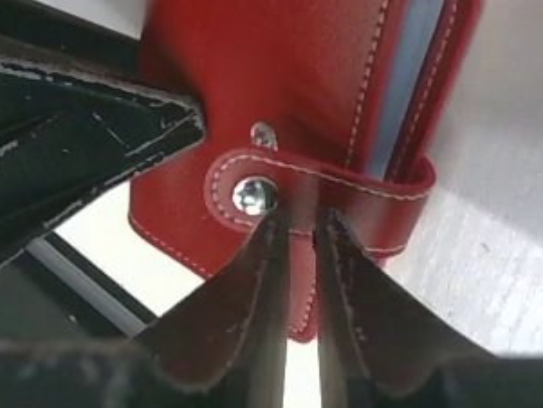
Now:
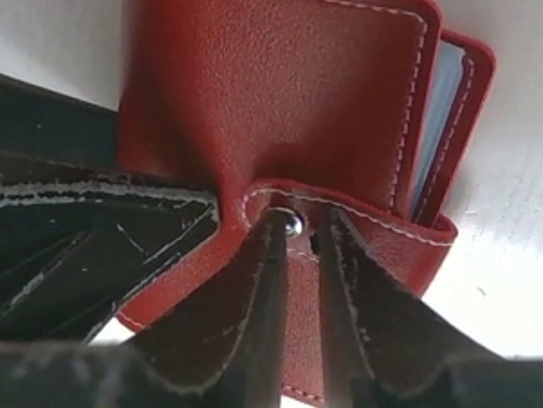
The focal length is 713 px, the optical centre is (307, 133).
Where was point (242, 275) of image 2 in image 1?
on the gripper
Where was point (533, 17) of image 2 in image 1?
out of view
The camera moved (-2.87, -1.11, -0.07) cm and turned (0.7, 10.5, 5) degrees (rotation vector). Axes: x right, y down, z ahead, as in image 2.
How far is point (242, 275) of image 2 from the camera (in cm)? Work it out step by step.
In image 1: it moves with the camera, so can't triangulate
Estimated depth ≈ 11.5 cm
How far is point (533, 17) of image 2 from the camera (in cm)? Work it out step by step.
In image 1: out of view, so can't triangulate
Estimated depth ≈ 13.7 cm
